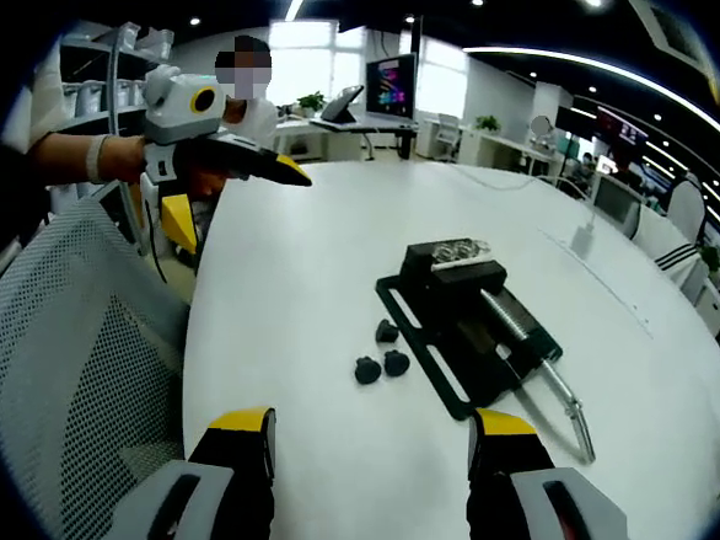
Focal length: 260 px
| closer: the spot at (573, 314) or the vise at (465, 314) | the vise at (465, 314) |
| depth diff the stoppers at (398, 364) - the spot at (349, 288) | -77 millimetres |
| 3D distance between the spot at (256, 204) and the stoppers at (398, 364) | 360 millimetres |
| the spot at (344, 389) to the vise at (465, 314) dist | 110 millimetres |
